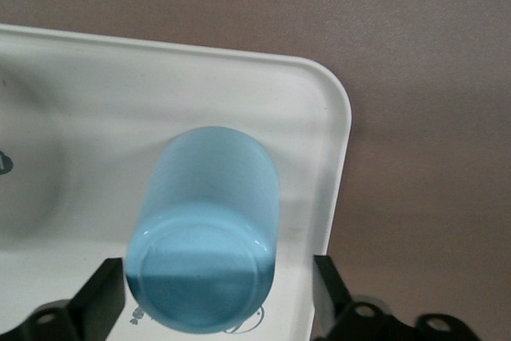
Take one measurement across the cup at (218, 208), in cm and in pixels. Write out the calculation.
Real span ≈ 10.2 cm
Opposite edges: (178, 330), (243, 134)
Span in the image = √((243 - 178)² + (330 - 134)²) = 206 px
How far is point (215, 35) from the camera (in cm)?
18.9
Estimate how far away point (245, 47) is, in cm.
19.2
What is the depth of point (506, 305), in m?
0.24
